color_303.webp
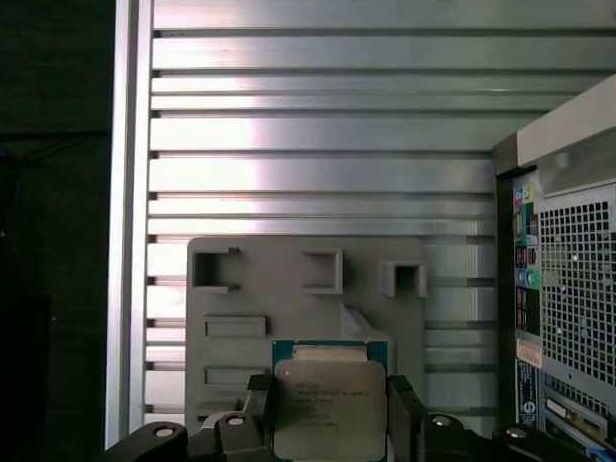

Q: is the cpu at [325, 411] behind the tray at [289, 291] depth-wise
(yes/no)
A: No.
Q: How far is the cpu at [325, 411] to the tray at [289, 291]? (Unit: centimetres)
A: I'd say 21.7 cm.
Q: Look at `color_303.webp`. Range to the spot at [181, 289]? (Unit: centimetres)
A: Estimated at 37.3 cm.
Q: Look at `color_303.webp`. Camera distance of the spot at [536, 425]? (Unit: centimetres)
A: Estimated at 34.5 cm.
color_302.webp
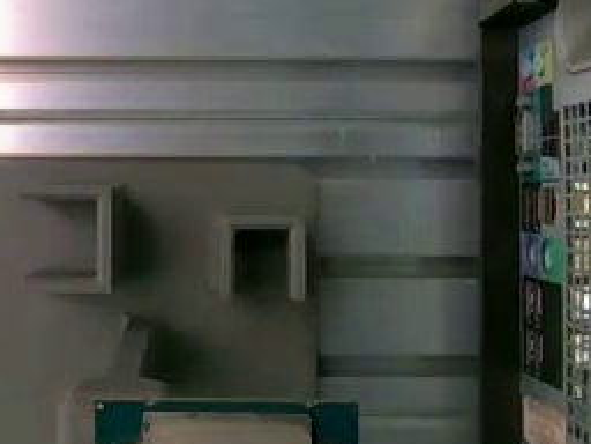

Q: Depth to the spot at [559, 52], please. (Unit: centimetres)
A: About 32.7 cm from the camera.
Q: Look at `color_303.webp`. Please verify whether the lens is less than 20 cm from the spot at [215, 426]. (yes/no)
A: Yes.
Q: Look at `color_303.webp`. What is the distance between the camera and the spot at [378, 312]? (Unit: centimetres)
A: It's about 36.3 cm away.
